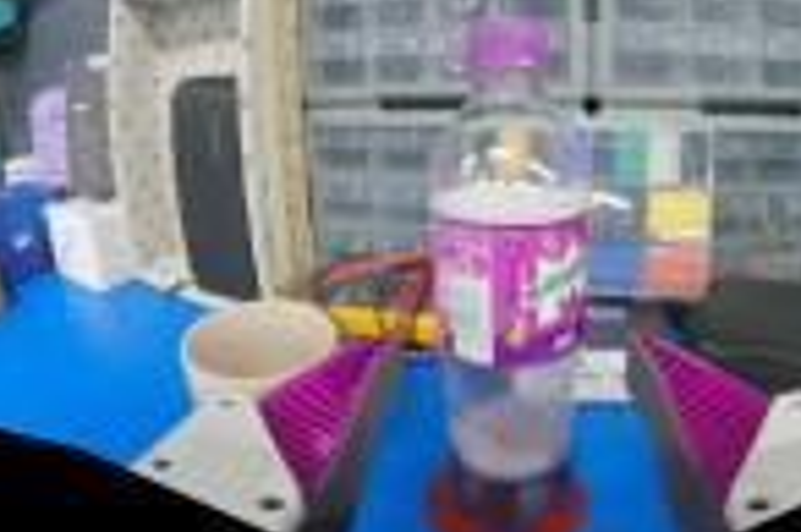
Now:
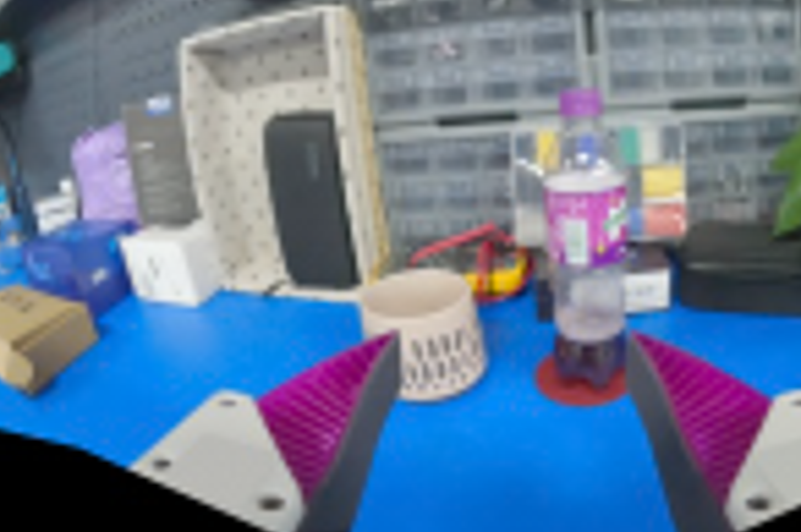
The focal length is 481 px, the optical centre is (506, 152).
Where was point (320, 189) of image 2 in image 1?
[221, 174]
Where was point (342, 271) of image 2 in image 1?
[244, 281]
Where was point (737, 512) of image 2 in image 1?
on the gripper
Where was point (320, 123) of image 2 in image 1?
[224, 89]
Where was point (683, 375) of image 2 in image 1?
on the gripper
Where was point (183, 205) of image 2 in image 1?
[111, 178]
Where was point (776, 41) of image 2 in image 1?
out of view
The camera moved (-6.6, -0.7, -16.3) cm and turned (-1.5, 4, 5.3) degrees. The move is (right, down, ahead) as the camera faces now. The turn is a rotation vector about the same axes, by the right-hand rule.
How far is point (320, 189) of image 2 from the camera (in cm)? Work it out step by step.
In image 1: (221, 174)
Lens distortion: too large to triangulate
Depth ≈ 52.4 cm
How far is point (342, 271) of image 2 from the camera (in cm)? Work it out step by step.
In image 1: (244, 281)
Lens distortion: too large to triangulate
Depth ≈ 55.0 cm
